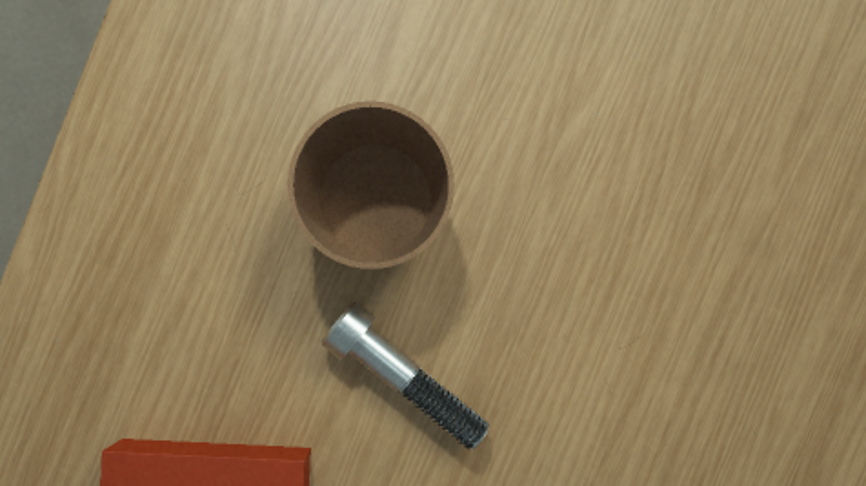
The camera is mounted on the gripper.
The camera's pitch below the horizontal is 86 deg.
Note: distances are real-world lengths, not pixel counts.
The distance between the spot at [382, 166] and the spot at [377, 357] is 10.8 cm.
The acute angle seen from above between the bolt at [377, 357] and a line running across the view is 39 deg.
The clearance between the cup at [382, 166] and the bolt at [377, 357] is 2.2 cm.
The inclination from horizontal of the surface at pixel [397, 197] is 0 deg.
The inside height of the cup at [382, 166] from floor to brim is 5.9 cm.
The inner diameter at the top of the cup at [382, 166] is 7.4 cm.
